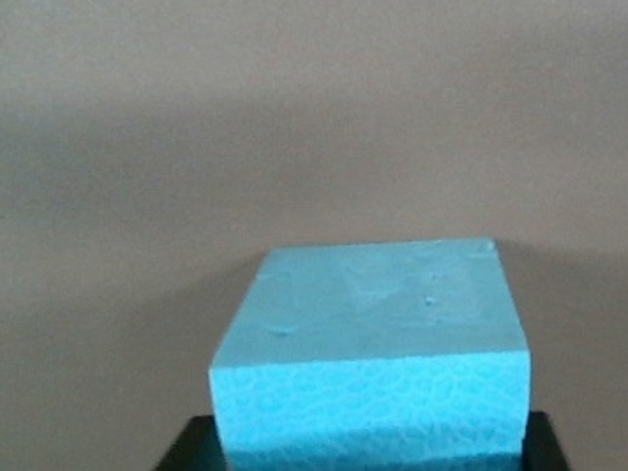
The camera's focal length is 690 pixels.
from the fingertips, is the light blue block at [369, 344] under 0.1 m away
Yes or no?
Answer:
Yes
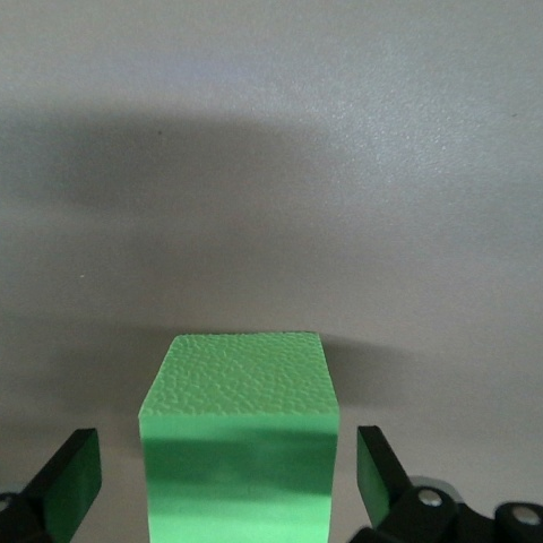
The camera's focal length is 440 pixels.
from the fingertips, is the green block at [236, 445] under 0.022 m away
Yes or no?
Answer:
No
